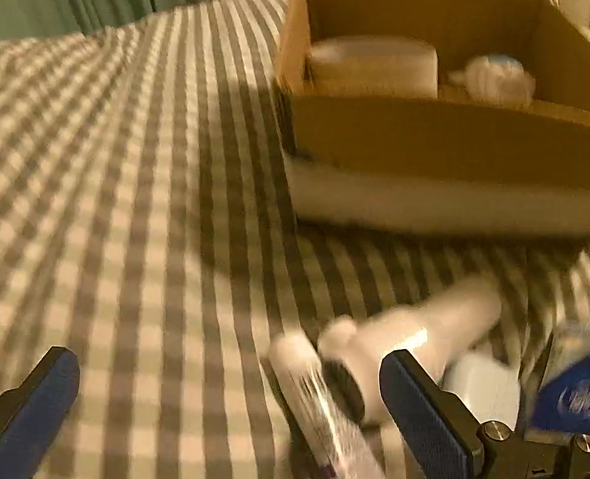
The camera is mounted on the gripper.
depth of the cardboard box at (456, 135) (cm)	14.4
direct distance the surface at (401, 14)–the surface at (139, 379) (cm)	31.4
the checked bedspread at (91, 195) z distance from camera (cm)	16.8
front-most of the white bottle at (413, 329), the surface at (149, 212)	white bottle at (413, 329)
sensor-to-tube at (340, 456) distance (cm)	13.3
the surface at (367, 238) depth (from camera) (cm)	22.8
